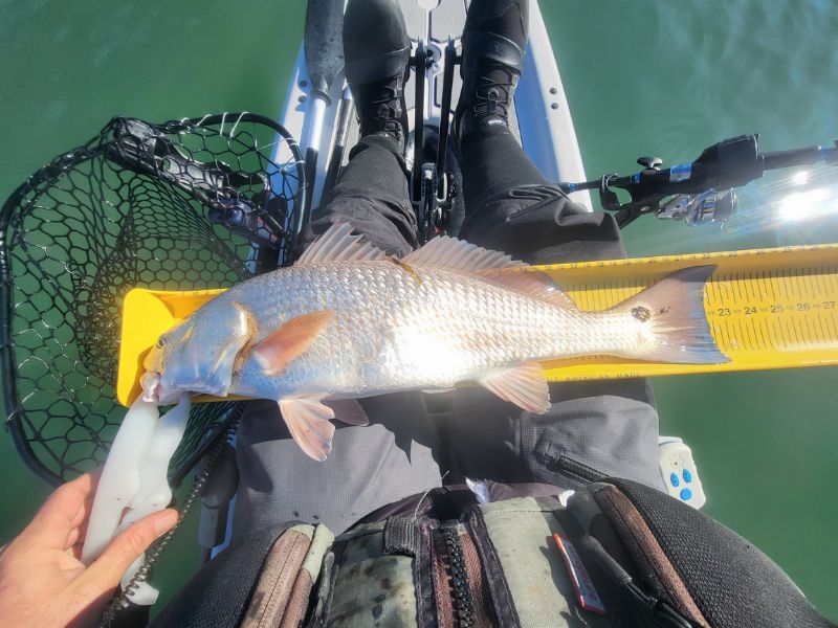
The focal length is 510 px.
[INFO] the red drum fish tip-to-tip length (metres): 0.54
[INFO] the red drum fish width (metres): 0.13
